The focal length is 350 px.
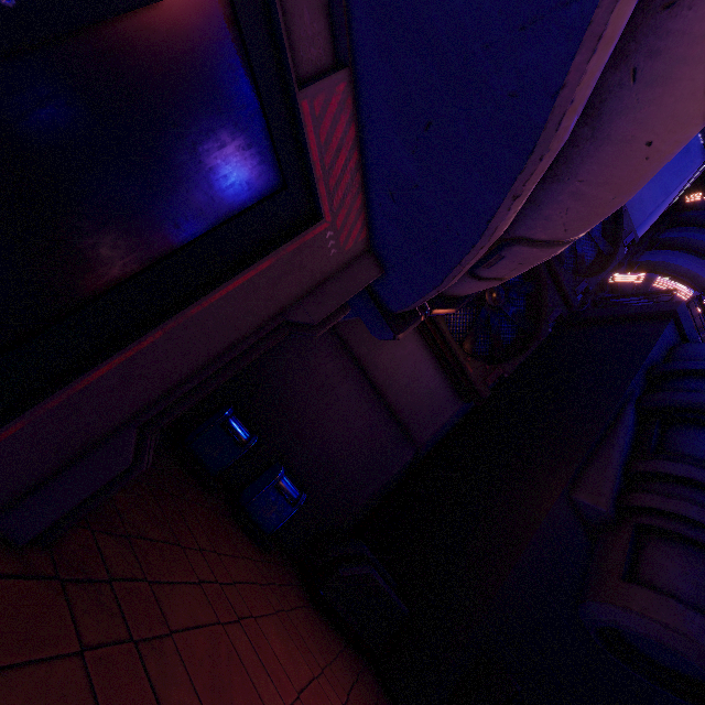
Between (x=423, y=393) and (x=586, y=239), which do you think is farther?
(x=586, y=239)

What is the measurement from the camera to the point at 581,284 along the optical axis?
10516mm

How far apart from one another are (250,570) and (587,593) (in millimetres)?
6902

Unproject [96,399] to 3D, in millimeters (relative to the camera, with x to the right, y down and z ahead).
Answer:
(-1428, 261, 1966)

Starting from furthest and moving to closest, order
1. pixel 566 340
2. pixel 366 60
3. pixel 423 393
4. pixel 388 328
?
pixel 566 340 > pixel 423 393 > pixel 388 328 > pixel 366 60

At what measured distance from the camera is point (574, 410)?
10266mm

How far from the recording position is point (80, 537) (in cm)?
254

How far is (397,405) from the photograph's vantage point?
9.26 m

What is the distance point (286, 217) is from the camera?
222cm

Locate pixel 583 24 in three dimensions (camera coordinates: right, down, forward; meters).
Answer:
(0.72, -1.02, 1.09)

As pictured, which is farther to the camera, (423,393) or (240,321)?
(423,393)

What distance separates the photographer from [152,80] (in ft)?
4.73

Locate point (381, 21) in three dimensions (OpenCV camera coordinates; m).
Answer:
(0.13, -1.48, 1.57)

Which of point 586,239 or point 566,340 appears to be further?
point 566,340

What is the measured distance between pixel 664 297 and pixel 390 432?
838 inches

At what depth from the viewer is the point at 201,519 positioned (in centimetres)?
489

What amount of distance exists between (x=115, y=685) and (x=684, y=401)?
462 inches

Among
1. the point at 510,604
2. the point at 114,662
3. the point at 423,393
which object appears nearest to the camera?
the point at 114,662

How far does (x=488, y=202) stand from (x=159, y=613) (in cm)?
360

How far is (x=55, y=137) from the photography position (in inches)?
53.0

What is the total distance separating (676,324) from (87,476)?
49.0 feet

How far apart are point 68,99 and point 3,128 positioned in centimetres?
24

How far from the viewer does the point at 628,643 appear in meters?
7.25
